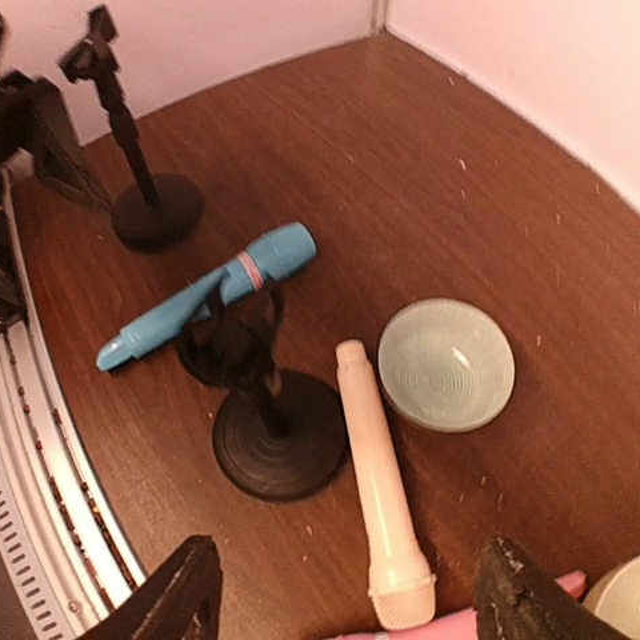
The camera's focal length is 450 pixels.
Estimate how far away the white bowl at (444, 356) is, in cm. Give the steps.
Real size ≈ 10.8 cm
Opposite edges: (379, 366), (514, 366)
Size in pixels = 514 − 379 = 135 px
Depth = focal length × real size / size in pixels = 450 × 10.8 / 135 = 36.0 cm
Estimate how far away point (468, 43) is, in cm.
63.8
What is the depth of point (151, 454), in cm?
35.3
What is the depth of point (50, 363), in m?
0.390
